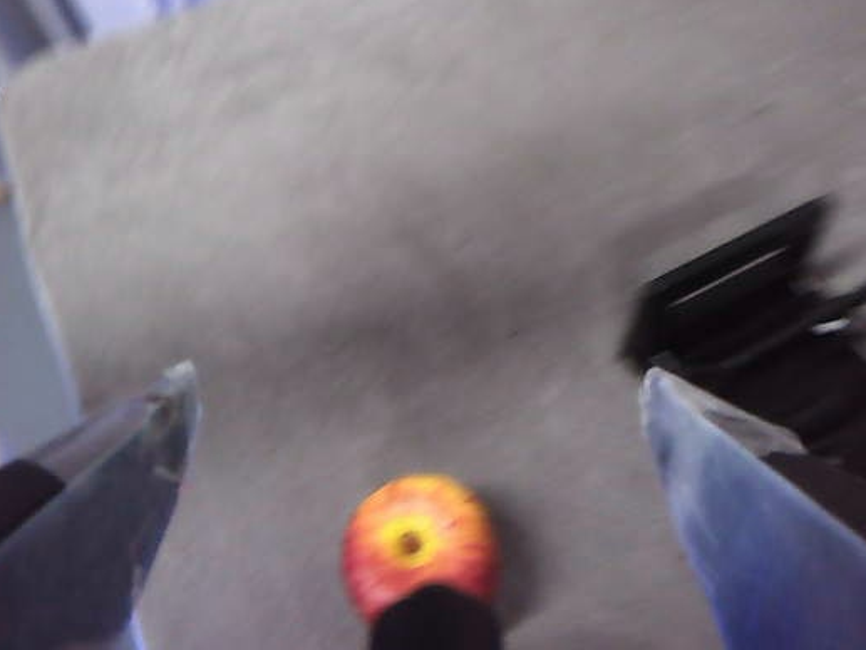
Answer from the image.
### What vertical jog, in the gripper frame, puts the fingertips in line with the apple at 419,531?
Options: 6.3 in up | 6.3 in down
6.3 in down

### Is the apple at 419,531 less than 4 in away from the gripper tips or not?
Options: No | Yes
No

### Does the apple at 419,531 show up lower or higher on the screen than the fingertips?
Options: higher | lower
lower

